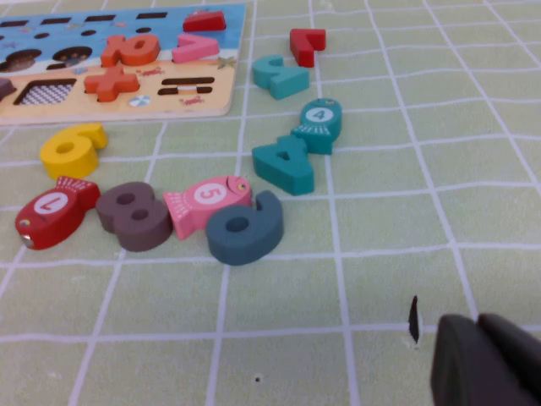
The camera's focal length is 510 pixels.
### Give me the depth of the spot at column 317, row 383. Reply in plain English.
The depth is 17.6 centimeters.

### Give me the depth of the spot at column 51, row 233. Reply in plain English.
The depth is 23.3 centimeters.

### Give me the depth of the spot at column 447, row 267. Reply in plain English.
The depth is 21.1 centimeters.

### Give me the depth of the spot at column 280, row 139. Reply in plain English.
The depth is 27.0 centimeters.

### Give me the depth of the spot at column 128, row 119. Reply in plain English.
The depth is 31.7 centimeters.

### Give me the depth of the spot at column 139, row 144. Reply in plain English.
The depth is 29.6 centimeters.

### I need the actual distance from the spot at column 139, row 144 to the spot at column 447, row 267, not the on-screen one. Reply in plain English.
About 18.1 centimeters.

